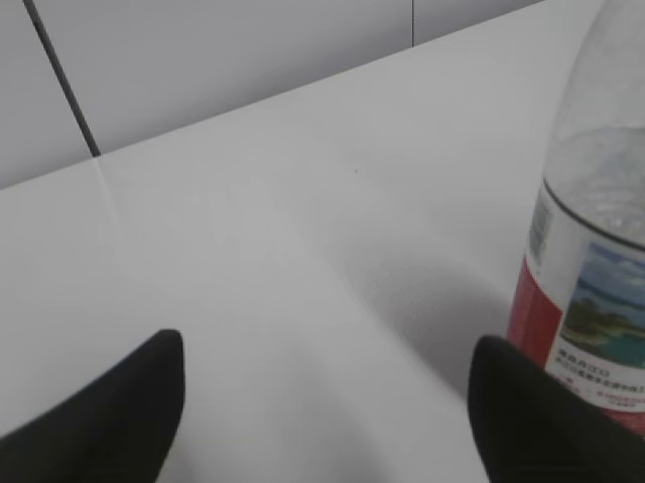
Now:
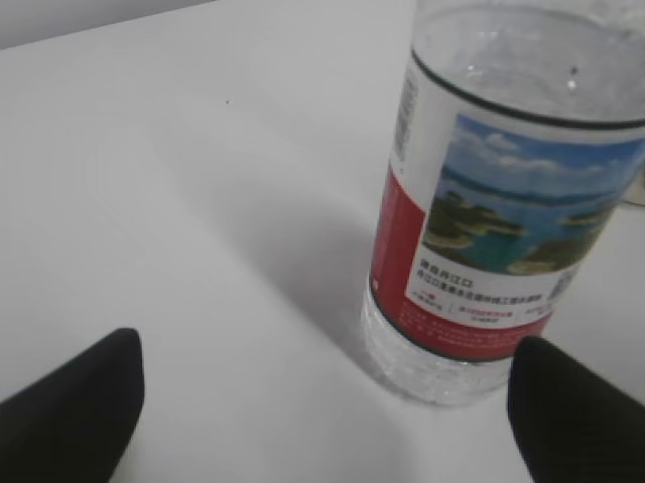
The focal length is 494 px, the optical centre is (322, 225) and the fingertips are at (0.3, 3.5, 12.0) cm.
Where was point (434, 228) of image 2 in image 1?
[571, 325]
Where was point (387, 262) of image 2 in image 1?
[525, 343]
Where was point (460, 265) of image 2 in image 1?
[596, 357]
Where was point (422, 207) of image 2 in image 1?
[559, 307]
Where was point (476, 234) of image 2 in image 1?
[611, 335]
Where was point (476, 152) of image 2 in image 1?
[609, 272]
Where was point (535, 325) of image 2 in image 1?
out of view
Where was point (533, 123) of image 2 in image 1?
out of view
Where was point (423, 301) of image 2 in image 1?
[561, 382]
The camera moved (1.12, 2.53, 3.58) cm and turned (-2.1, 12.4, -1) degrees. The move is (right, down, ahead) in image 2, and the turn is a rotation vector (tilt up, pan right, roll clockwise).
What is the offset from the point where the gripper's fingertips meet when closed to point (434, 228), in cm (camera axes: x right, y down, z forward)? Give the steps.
In image 1: (571, 325)
Lens distortion: small
Without the rotation = (571, 325) rotated by (2.1, -12.4, 1) degrees = (446, 302)
Shift in y = 302 - 228 = 74 px
Pixels from centre = 302 - 225 = 77 px
Depth = (focal length * move down - pixels from centre * move ahead) / shift = (494 * 2.53 - 77 * 3.58) / 74 = (1249.82 - 275.66) / 74 = 974.16 / 74 = 13.2 cm
Right of the camera = (x - centre x) * depth / focal length = (434 - 322) * 13.2 / 494 = 3.0 cm
Down from the camera = (y - centre y) * depth / focal length = (228 - 225) * 13.2 / 494 = 0.1 cm
Offset = (right, down, depth) - fingertips = (3.0, 0.1, 13.2) - (0.3, 3.5, 12.0) = (2.7, -3.4, 1.2) cm
Between the fingers? no
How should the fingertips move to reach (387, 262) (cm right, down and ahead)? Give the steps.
In image 1: (525, 343)
Lens distortion: small
Without the rotation = (525, 343) rotated by (2.1, -12.4, 1) degrees = (406, 320)
Shift in y = 320 - 262 = 58 px
Pixels from centre = 320 - 225 = 95 px
Depth = (focal length * move down - pixels from centre * move ahead) / shift = (494 * 2.53 - 95 * 3.58) / 58 = (1249.82 - 340.1) / 58 = 909.72 / 58 = 15.7 cm
Right of the camera = (x - centre x) * depth / focal length = (387 - 322) * 15.7 / 494 = 2.1 cm
Down from the camera = (y - centre y) * depth / focal length = (262 - 225) * 15.7 / 494 = 1.2 cm
Offset = (right, down, depth) - fingertips = (2.1, 1.2, 15.7) - (0.3, 3.5, 12.0) = (1.8, -2.3, 3.7) cm
Between the fingers? no
